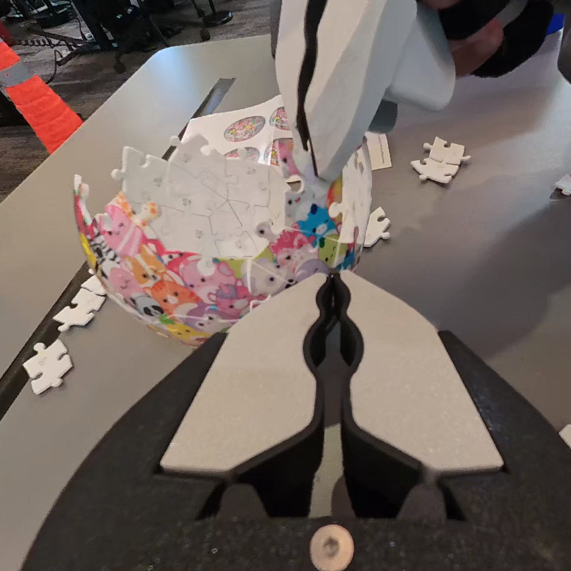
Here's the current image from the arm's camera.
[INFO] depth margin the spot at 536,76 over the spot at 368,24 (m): 0.214
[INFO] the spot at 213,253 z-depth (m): 0.124
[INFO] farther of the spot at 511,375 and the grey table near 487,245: grey table near 487,245
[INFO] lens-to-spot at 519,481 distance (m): 0.054
